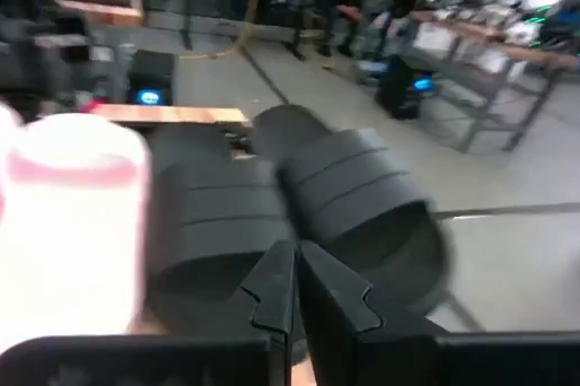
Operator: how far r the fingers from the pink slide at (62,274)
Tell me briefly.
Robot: From the fingertips, the distance to the pink slide at (62,274) comes to 16.1 cm.
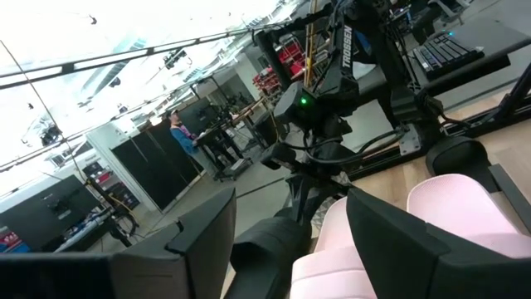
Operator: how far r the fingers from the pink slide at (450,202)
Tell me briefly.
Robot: From the fingertips, the distance to the pink slide at (450,202) comes to 24.4 cm.
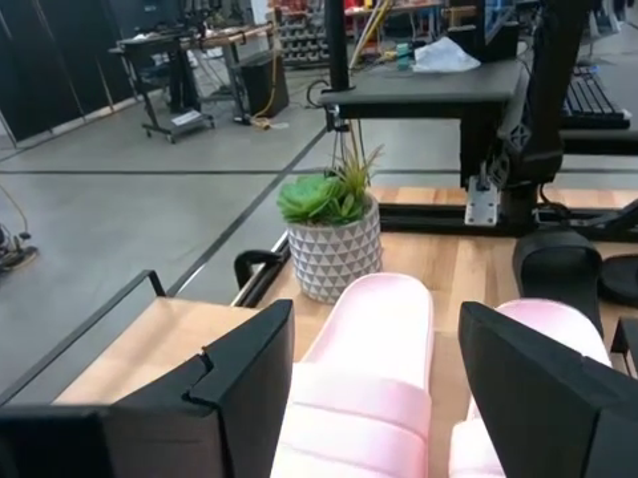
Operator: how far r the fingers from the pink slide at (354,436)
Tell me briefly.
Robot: From the fingertips, the distance to the pink slide at (354,436) comes to 14.8 cm.
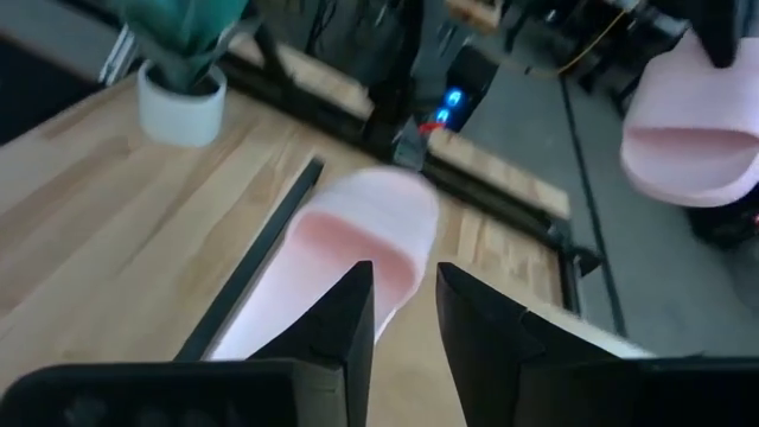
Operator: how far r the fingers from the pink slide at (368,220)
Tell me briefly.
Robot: From the fingertips, the distance to the pink slide at (368,220) comes to 15.0 cm.
